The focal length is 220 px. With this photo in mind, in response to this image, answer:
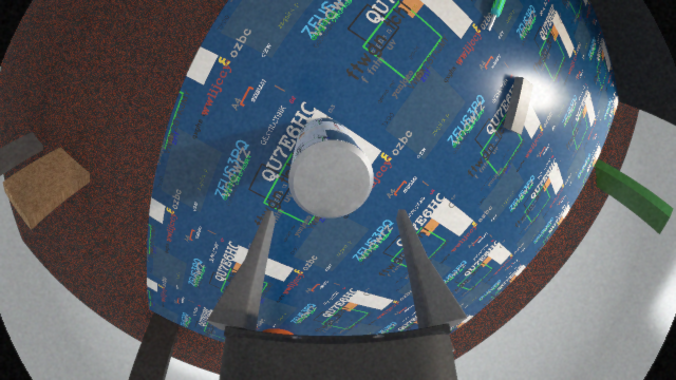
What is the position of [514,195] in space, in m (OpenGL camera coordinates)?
(0.365, -0.012, -0.361)

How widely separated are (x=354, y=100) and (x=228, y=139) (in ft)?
0.542

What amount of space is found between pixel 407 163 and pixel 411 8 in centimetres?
21.2

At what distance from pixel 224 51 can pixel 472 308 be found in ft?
2.816

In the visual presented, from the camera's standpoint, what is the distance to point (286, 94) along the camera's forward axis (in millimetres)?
243

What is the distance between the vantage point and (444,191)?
331 mm

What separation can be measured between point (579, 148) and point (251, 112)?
0.750 m

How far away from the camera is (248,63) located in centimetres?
22.0

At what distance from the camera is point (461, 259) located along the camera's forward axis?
41.7 centimetres

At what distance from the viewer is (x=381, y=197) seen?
0.322 metres

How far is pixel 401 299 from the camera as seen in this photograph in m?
0.451

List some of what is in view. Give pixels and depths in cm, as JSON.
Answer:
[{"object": "block", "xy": [519, 105], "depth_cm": 25.5}, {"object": "screwdriver", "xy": [495, 12], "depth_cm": 19.2}, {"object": "can", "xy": [329, 170], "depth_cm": 16.2}]

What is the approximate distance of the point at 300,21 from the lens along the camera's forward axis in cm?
20.5

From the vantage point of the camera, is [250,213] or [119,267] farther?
[119,267]

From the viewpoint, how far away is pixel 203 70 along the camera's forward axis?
0.697ft

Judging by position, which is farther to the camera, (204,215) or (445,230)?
(445,230)

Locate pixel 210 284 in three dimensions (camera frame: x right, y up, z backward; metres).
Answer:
(-0.254, -0.189, -0.369)

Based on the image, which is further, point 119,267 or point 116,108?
point 119,267
